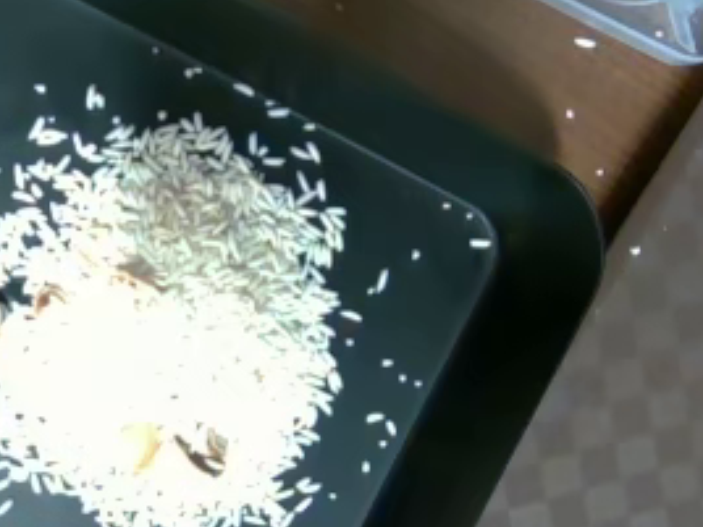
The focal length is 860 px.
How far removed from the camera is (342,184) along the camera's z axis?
0.254 m

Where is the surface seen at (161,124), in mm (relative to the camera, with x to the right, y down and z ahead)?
(-54, -39, 238)

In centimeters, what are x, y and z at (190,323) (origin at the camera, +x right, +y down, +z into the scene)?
(-4.6, 1.7, 23.9)

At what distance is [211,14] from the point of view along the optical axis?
21.9cm

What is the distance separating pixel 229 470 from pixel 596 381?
0.117 meters

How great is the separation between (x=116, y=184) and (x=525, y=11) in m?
0.131

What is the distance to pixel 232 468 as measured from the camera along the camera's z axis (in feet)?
0.806

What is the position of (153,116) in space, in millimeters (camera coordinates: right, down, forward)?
(-56, -41, 238)

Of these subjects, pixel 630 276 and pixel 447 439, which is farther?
pixel 630 276

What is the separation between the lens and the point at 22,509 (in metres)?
0.230

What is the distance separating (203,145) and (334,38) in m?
0.050

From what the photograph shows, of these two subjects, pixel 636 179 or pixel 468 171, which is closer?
pixel 468 171

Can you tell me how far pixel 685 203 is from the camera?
28.5 cm

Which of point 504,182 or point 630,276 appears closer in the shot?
point 504,182

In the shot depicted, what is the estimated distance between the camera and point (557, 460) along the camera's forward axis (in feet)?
0.907

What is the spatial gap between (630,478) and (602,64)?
127 millimetres

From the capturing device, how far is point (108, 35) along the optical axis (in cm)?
23.3

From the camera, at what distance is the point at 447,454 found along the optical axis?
9.97 inches

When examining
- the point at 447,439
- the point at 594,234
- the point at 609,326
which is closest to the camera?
the point at 594,234

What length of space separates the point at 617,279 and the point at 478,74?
0.075m

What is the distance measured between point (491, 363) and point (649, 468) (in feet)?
0.224

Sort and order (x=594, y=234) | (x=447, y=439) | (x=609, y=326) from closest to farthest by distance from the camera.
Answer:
(x=594, y=234), (x=447, y=439), (x=609, y=326)

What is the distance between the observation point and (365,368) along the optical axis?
25.8 centimetres
